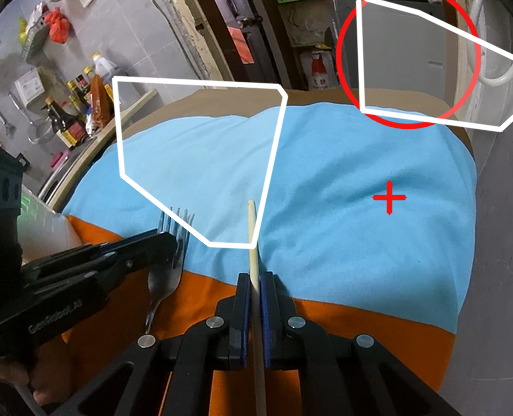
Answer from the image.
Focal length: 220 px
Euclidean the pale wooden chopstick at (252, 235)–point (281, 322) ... 0.06 m
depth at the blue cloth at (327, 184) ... 0.13 m
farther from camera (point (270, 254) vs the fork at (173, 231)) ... the fork at (173, 231)
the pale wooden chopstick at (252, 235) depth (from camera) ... 0.13 m
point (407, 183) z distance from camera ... 0.11 m
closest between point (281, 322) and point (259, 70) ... point (281, 322)
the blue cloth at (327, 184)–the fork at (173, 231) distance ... 0.12 m
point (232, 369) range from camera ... 0.06 m
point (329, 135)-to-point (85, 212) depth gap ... 0.08 m
